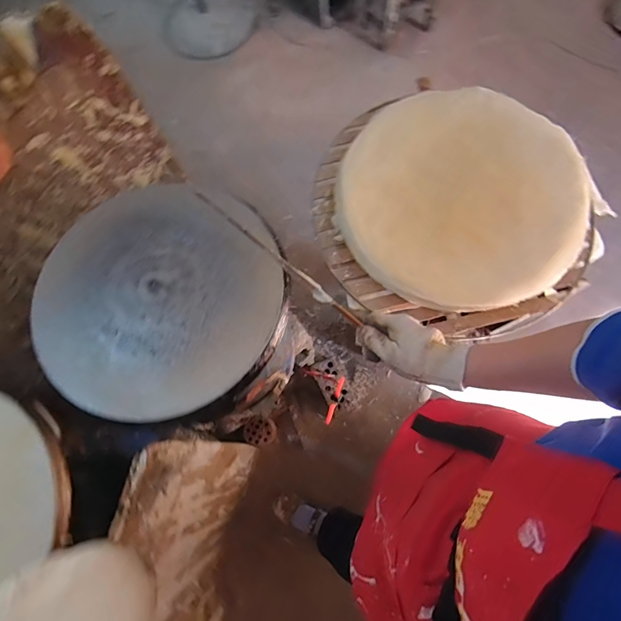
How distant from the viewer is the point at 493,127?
65.7 centimetres

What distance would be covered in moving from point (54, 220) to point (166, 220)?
34.6 cm

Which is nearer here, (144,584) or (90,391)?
(144,584)

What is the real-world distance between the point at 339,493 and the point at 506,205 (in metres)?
1.059

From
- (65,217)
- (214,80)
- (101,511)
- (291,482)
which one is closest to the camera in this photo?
(101,511)

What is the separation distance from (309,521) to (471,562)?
1056mm

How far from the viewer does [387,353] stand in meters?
0.475

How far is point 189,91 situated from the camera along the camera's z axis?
6.627ft

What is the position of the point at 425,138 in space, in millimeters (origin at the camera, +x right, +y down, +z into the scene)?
(194, -288, 651)

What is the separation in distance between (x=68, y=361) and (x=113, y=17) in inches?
90.95

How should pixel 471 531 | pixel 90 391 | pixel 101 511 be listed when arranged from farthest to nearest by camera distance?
1. pixel 101 511
2. pixel 90 391
3. pixel 471 531

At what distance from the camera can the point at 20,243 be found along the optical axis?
786mm

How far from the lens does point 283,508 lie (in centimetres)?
122.1

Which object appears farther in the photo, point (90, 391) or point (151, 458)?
point (151, 458)

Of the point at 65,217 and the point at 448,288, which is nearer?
the point at 448,288

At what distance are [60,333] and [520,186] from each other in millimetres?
765

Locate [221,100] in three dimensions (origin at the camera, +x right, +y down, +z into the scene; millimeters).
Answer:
(-467, -1107, 2042)

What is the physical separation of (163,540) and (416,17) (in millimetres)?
2474

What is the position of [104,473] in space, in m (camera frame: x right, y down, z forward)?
(-0.351, 0.277, 0.660)

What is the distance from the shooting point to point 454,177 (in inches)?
25.50

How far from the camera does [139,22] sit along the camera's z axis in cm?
206.5

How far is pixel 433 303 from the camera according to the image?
598 mm

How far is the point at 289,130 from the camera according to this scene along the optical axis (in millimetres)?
2088
